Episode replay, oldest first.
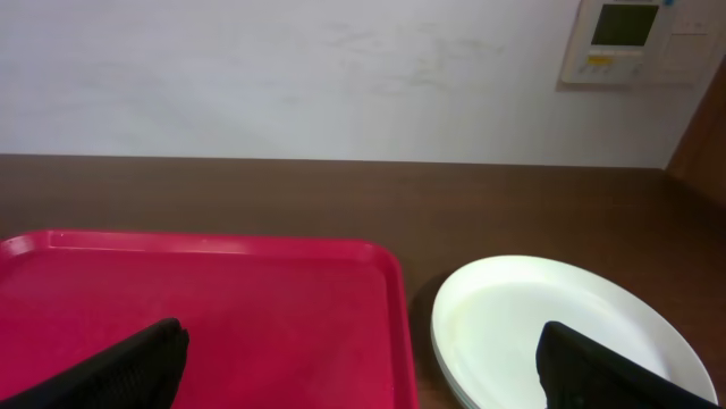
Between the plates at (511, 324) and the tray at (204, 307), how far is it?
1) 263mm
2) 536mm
1) 263mm
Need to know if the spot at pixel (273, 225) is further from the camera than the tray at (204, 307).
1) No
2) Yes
2) Yes
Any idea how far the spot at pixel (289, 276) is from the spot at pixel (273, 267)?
22mm
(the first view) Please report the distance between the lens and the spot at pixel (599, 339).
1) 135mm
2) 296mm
2) 296mm
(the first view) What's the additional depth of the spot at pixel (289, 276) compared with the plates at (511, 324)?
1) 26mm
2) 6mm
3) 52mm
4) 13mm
3) 52mm
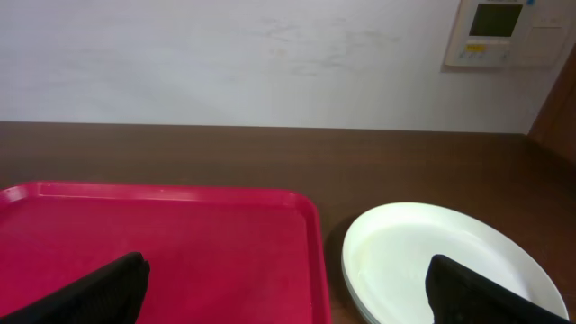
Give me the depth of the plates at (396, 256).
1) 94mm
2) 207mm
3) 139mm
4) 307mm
4) 307mm
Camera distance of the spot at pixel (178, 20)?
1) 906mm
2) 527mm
2) 527mm
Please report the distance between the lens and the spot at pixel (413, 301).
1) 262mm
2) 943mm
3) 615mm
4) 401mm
1) 262mm
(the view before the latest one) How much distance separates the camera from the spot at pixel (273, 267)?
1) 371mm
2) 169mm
1) 371mm
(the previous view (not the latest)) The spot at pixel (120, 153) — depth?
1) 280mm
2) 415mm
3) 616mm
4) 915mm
3) 616mm
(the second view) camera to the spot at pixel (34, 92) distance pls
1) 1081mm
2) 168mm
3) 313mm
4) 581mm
4) 581mm
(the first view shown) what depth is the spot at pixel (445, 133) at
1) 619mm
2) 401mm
1) 619mm
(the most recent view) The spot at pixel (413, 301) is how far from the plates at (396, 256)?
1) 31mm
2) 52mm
2) 52mm
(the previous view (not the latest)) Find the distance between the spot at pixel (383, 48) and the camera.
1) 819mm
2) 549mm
2) 549mm
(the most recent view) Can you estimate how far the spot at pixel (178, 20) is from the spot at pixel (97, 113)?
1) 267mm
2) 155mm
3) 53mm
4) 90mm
1) 267mm
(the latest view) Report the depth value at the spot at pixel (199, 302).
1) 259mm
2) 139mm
1) 259mm
